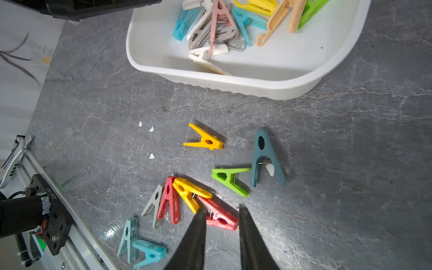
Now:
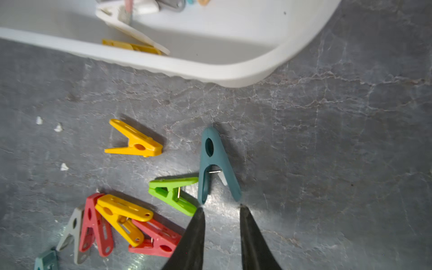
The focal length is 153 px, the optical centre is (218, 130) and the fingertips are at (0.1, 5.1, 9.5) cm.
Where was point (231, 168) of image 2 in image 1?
[277, 162]
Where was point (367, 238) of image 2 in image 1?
[412, 235]
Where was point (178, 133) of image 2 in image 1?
[236, 134]
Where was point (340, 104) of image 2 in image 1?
[374, 113]
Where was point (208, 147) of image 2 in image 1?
[259, 143]
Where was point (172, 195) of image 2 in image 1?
[230, 179]
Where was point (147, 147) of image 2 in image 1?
[214, 141]
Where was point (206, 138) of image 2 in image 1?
[258, 136]
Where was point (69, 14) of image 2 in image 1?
[170, 57]
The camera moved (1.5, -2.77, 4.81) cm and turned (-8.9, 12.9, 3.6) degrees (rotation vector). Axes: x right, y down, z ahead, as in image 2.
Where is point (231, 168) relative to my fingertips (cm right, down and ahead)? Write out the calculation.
Match in image 1: (277, 162)
Lens distortion: small
Corrected for the turn = (277, 162) rotated by (8.9, -12.9, -3.6) degrees = (240, 134)
Parallax in y = 134 - 168 = -34 px
Pixels from centre = 134 - 130 = 4 px
Depth = (focal length * move down - pixels from centre * move ahead) / parallax = (153 * (-2.77) - 4 * 4.81) / (-34) = (-423.81 - 19.24) / (-34) = -443.05 / (-34) = 13.0 cm
Right of the camera ≈ 1.1 cm
Down from the camera ≈ 3.0 cm
Offset = (right, down, depth) - fingertips = (1.1, 3.0, 13.0) - (0.1, 5.1, 9.5) = (1.0, -2.1, 3.5) cm
Is that point where the fingertips would close? no
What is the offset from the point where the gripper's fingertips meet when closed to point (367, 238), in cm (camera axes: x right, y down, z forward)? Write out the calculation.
Match in image 1: (412, 235)
Lens distortion: small
Corrected for the turn = (412, 235) rotated by (8.9, -12.9, -3.6) degrees = (336, 179)
Parallax in y = 179 - 238 = -59 px
Pixels from centre = 179 - 130 = 49 px
Depth = (focal length * move down - pixels from centre * move ahead) / parallax = (153 * (-2.77) - 49 * 4.81) / (-59) = (-423.81 - 235.69) / (-59) = -659.5 / (-59) = 11.2 cm
Right of the camera ≈ 11.0 cm
Down from the camera ≈ 7.5 cm
Offset = (right, down, depth) - fingertips = (11.0, 7.5, 11.2) - (0.1, 5.1, 9.5) = (10.9, 2.4, 1.7) cm
Is that point where the fingertips would close? no
